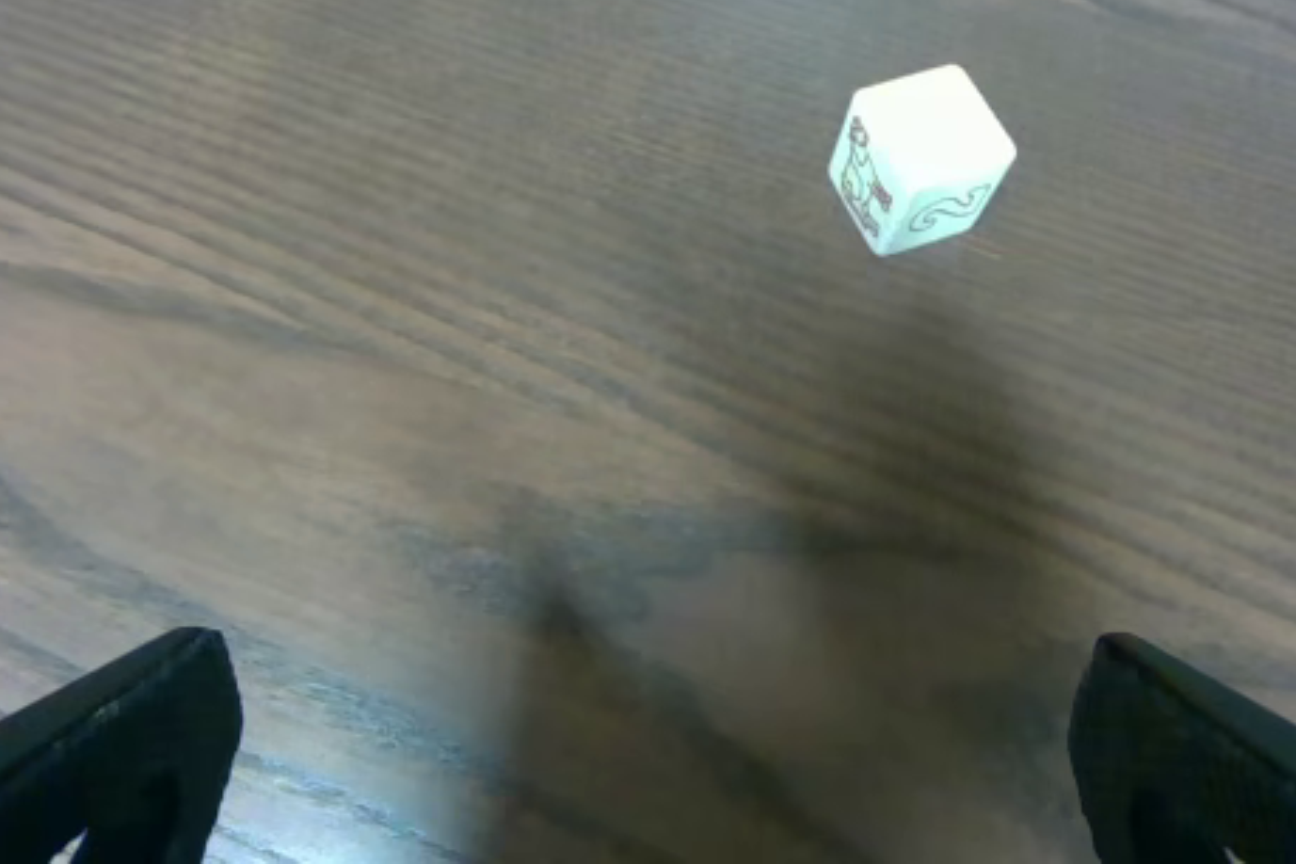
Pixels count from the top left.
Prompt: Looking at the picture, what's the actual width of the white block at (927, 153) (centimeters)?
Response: 4.0 cm

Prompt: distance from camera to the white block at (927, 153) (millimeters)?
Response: 208 mm

